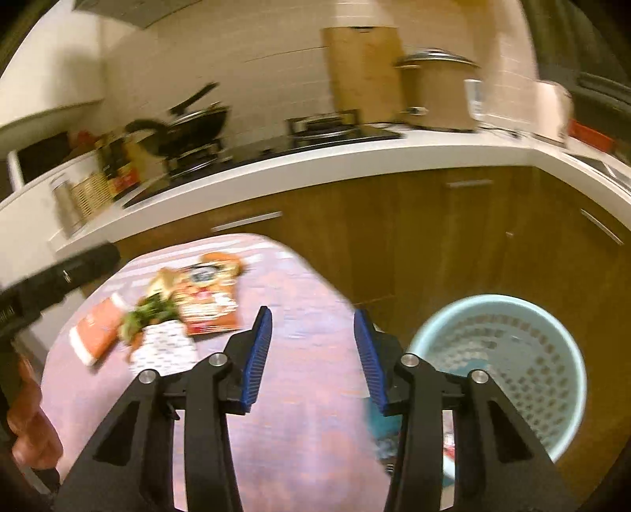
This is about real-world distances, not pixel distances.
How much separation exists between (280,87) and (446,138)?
2.185 feet

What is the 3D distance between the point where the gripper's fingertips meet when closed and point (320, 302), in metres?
0.151

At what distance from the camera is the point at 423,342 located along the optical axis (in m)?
0.260

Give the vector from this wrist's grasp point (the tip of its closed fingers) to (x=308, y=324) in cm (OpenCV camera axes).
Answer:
(-0.8, 3.6, 12.4)

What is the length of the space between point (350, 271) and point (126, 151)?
40.45 inches

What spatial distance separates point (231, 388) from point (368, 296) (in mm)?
582

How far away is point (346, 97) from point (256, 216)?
2.122 ft

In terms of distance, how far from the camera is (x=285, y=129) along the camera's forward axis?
870 millimetres

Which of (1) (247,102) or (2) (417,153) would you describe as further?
(1) (247,102)

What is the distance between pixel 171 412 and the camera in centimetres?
6.2

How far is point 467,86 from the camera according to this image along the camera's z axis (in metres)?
0.429

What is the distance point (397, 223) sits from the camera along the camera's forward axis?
1.655ft

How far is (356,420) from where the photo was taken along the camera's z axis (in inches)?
6.57

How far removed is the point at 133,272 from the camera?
40.3 centimetres

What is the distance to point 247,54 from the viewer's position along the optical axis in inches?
26.51

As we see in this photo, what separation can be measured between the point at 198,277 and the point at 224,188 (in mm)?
197

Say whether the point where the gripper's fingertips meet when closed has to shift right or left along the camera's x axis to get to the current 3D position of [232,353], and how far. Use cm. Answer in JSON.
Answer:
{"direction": "left", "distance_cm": 3.2}

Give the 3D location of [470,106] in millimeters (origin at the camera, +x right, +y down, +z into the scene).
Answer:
(423, -408, 461)

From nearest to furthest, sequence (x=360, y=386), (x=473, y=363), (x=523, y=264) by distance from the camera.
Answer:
(x=360, y=386) → (x=473, y=363) → (x=523, y=264)

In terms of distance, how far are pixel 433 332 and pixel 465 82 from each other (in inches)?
24.95

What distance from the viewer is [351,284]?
59.2cm

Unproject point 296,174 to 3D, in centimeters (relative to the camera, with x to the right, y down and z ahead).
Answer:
(-3.2, -14.7, 41.5)

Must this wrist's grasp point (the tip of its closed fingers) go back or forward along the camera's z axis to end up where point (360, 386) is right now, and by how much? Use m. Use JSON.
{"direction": "forward", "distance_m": 0.062}

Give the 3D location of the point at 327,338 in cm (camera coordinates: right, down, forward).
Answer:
(1.3, 8.2, 23.6)

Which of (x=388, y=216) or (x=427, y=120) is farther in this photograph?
(x=427, y=120)

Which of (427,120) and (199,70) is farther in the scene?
(199,70)

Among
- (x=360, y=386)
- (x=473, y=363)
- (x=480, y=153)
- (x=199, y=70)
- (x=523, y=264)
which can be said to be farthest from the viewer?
(x=199, y=70)
